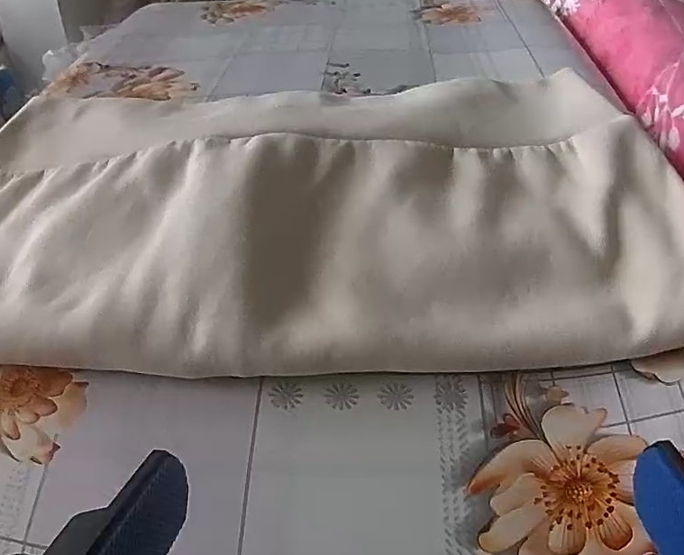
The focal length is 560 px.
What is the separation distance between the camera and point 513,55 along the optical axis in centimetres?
50.5

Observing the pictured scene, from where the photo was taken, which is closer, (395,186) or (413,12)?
(395,186)

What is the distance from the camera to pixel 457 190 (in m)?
0.294

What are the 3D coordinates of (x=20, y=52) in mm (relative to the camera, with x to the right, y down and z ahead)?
(-1138, -780, 1583)

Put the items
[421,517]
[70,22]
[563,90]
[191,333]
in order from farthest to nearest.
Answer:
[70,22] > [563,90] > [191,333] > [421,517]

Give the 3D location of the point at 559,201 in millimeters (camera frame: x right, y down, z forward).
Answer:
(122, -44, 296)

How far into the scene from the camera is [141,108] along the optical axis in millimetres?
383

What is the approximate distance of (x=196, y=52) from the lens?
563 millimetres

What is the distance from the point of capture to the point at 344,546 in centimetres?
19.5

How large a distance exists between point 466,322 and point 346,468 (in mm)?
84

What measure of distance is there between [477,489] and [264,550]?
8.9 cm

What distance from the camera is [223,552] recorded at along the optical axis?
19.5 centimetres

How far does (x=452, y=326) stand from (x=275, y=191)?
11.4 cm

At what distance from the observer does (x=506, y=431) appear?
227 millimetres

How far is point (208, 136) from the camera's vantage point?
13.31 inches

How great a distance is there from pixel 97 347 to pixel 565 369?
22.2cm

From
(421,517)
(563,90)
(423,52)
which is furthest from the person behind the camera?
(423,52)

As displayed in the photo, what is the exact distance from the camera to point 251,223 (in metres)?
0.267

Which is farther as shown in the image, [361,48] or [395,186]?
[361,48]

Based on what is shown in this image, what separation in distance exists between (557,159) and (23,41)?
1904mm

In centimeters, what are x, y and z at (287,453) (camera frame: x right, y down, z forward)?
(-2.4, 7.4, 22.6)

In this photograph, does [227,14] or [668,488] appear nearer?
[668,488]

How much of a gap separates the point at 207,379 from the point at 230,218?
78mm
